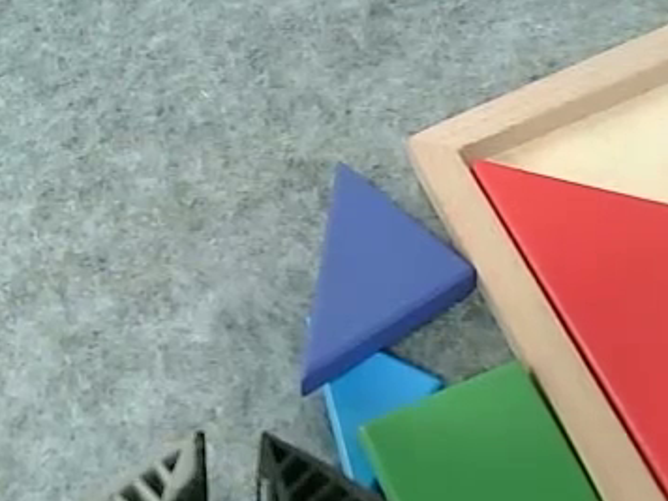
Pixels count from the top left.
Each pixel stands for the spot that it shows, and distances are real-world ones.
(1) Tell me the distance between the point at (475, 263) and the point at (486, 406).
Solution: 3.9 cm
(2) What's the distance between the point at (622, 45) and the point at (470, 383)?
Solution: 10.2 cm
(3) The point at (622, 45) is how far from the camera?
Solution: 22.0 cm
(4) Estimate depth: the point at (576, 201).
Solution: 19.9 cm
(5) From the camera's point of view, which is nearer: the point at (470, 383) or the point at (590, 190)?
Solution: The point at (470, 383)
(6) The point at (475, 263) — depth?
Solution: 19.4 cm
